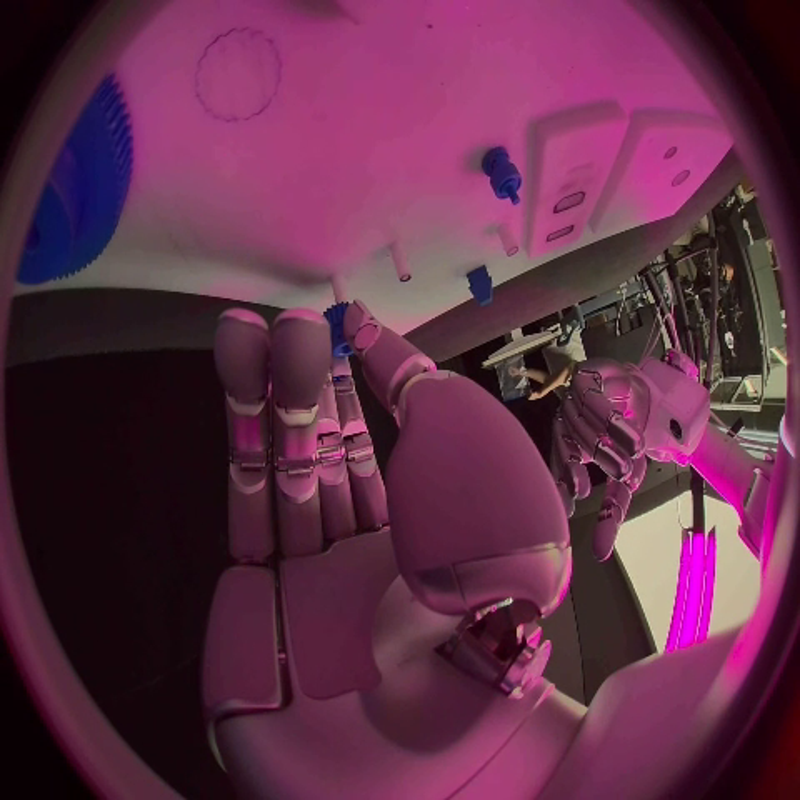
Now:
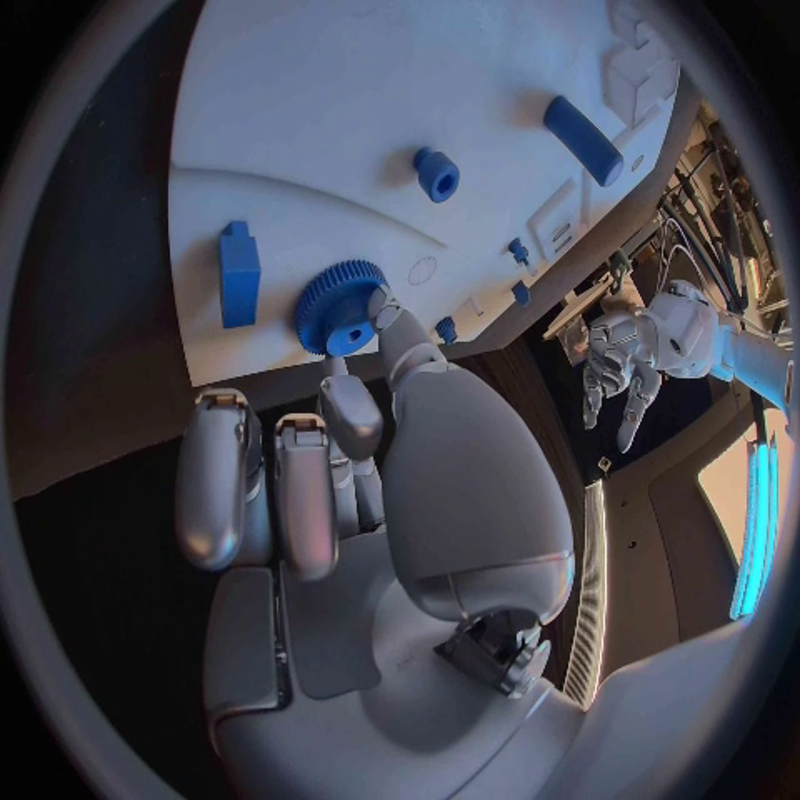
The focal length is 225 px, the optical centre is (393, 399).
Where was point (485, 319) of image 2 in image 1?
[421, 310]
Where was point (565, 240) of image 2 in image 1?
[567, 230]
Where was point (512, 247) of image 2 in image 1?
[494, 162]
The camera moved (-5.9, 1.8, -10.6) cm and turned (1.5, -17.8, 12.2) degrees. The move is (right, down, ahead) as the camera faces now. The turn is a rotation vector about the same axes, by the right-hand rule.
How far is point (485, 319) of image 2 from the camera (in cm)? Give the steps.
Match in image 1: (421, 310)
Lens distortion: too large to triangulate
Estimated depth ≈ 31.2 cm
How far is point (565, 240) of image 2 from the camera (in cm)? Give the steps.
Match in image 1: (567, 230)
Lens distortion: too large to triangulate
Estimated depth ≈ 18.6 cm
